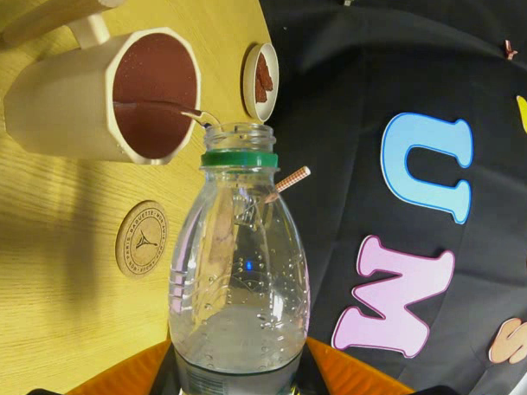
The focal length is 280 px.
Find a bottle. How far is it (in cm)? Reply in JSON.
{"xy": [239, 293], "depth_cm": 9.7}
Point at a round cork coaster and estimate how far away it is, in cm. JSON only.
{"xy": [143, 232], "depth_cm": 28.3}
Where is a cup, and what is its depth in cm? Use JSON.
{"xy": [135, 67], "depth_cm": 13.9}
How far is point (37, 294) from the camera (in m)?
0.17
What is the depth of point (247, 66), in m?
0.49
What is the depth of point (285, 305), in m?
0.10
